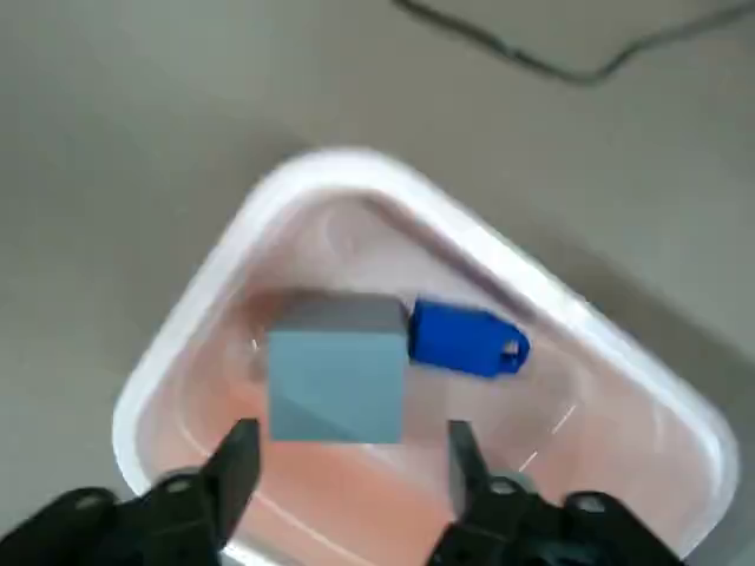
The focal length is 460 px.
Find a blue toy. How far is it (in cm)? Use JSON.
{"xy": [470, 341], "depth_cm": 34.2}
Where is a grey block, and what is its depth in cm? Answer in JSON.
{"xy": [336, 367], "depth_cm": 27.9}
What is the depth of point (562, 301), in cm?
23.6
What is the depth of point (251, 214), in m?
0.227
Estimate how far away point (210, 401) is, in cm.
33.0
